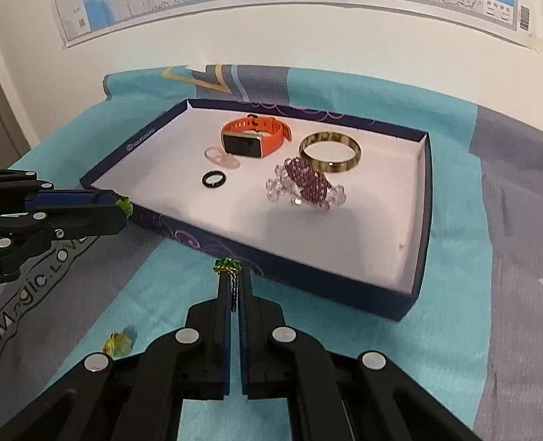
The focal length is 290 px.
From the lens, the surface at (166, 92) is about 18.1 inches away.
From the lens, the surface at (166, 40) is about 16.0 inches away.
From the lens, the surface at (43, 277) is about 7.6 inches away.
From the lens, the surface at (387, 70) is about 12.0 inches away.
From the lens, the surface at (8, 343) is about 5.7 inches away.
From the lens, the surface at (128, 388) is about 2.3 inches away.
